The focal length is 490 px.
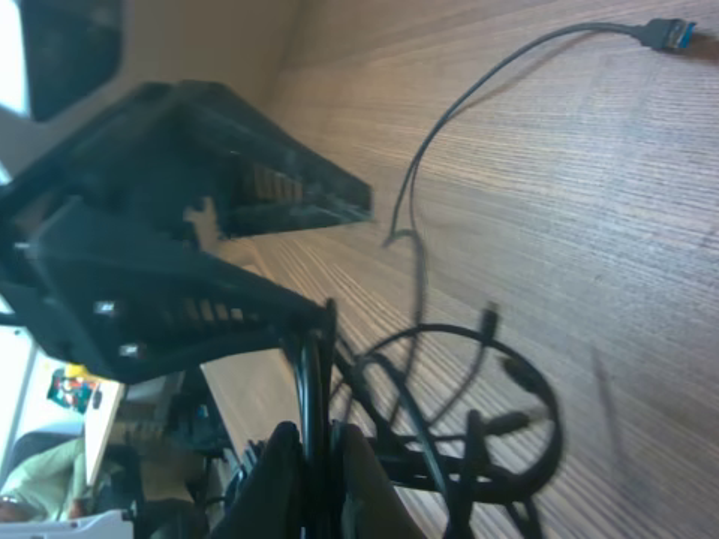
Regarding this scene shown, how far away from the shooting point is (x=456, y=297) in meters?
0.373

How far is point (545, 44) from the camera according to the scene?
35.6 centimetres

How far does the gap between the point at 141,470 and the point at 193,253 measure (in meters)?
2.624

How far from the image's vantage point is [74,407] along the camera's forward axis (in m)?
2.325

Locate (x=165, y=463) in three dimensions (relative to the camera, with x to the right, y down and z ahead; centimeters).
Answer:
(-99.5, 99.4, 240.8)

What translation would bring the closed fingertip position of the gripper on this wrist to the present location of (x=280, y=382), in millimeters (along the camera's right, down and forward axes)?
(-87, 100, 477)

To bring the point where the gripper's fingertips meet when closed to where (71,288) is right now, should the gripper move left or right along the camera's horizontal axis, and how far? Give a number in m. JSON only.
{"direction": "left", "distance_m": 0.070}

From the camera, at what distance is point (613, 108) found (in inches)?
11.92

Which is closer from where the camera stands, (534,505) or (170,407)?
(534,505)

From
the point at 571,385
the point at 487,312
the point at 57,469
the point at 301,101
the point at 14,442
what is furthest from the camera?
the point at 14,442

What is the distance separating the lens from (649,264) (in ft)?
0.873

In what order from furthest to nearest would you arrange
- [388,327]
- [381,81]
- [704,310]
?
[381,81] > [388,327] > [704,310]

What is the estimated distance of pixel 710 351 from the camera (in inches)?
9.28

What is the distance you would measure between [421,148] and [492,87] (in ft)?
0.269

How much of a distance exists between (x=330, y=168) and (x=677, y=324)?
194 mm

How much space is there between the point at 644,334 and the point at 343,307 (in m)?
0.286

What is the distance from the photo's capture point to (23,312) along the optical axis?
13.7cm

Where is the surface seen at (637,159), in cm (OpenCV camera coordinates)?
(15.5, -6.2, 28.4)

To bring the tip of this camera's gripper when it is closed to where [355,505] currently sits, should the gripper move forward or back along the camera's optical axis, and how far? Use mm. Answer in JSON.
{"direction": "back", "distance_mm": 33}

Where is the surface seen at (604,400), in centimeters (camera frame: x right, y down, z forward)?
(13.0, 7.0, 26.9)

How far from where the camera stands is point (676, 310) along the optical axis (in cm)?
25.1

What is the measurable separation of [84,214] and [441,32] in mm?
423

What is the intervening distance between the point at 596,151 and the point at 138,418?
261.8cm

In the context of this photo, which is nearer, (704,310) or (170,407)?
(704,310)

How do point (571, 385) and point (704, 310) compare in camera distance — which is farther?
point (571, 385)

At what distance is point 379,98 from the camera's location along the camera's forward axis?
528 mm

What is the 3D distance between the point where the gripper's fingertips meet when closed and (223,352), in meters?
0.062
